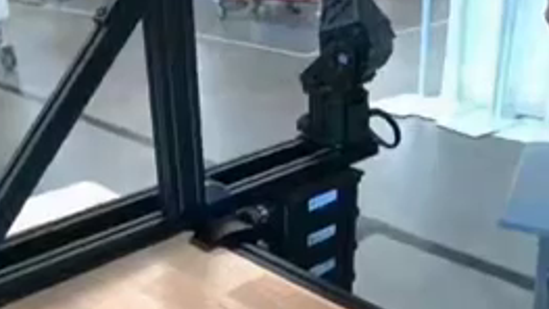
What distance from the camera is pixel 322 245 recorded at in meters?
0.75

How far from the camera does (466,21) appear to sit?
3.33m

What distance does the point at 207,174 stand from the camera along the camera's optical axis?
0.68m

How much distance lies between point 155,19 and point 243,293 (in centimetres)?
23.1

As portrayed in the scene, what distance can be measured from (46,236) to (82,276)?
0.149 feet

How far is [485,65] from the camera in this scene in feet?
10.90

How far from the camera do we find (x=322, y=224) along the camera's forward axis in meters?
0.74

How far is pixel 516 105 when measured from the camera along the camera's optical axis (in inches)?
129.05

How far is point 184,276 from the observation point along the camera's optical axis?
0.56m

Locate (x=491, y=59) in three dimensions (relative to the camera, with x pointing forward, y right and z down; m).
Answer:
(3.306, 1.024, -0.438)

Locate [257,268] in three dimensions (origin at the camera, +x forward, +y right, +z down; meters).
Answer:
(0.573, -0.015, 0.098)

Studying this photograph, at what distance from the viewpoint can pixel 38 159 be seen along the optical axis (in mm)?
501

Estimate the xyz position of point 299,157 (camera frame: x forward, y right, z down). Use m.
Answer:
(0.746, 0.027, 0.005)

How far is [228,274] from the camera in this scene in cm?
56.1

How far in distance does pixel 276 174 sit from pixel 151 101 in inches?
6.64
